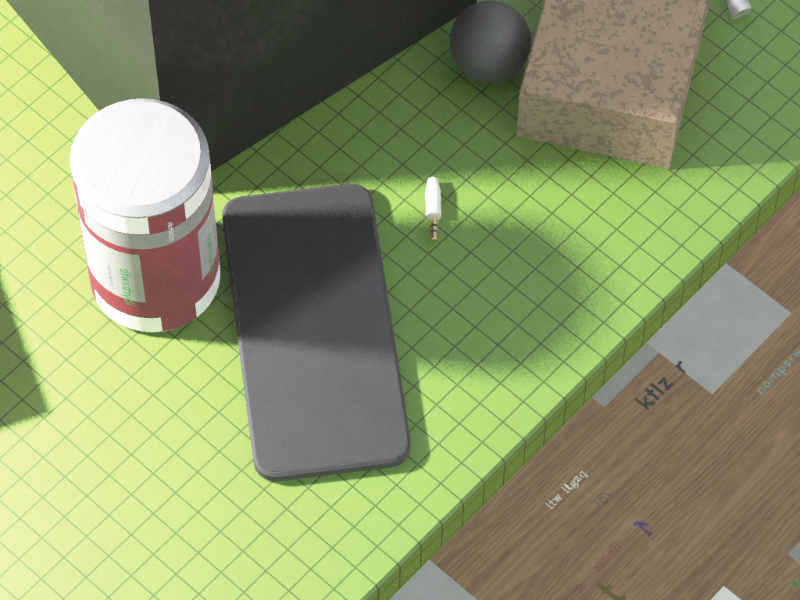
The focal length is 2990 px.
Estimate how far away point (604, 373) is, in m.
1.510
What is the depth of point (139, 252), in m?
1.428
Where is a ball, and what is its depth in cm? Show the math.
Pixel: (490, 41)
Edge pixels: (461, 12), (518, 70)
Span in pixels = √((518 - 461)² + (70 - 12)²) = 81 px
True span ≈ 4.2 cm
Depth = focal length × true span / span in pixels = 2990 × 4.2 / 81 = 155.0 cm
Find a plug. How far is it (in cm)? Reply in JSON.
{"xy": [433, 205], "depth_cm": 153.1}
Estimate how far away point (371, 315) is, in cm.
150.0
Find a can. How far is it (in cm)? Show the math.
Pixel: (147, 214)
Edge pixels: (80, 221), (214, 209)
Span in pixels = √((214 - 80)² + (221 - 209)²) = 135 px
True span ≈ 6.4 cm
Depth = focal length × true span / span in pixels = 2990 × 6.4 / 135 = 141.7 cm
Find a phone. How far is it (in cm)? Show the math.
Pixel: (315, 333)
Edge pixels: (238, 341), (392, 322)
Span in pixels = √((392 - 238)² + (341 - 322)²) = 155 px
True span ≈ 7.7 cm
Depth = focal length × true span / span in pixels = 2990 × 7.7 / 155 = 148.5 cm
